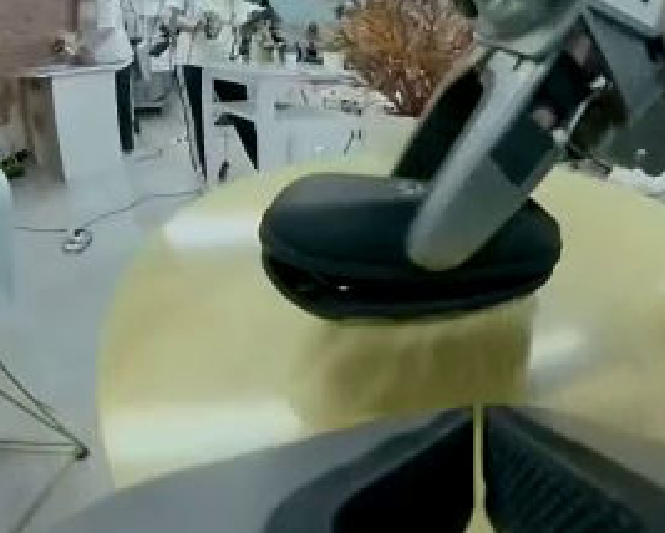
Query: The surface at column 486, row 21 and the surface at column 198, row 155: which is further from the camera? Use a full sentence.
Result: Between the surface at column 198, row 155 and the surface at column 486, row 21, the one that lies farther from the camera is the surface at column 198, row 155.
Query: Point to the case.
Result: column 394, row 247
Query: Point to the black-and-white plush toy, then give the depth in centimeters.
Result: I'd need a view that shows the black-and-white plush toy, and this one doesn't.
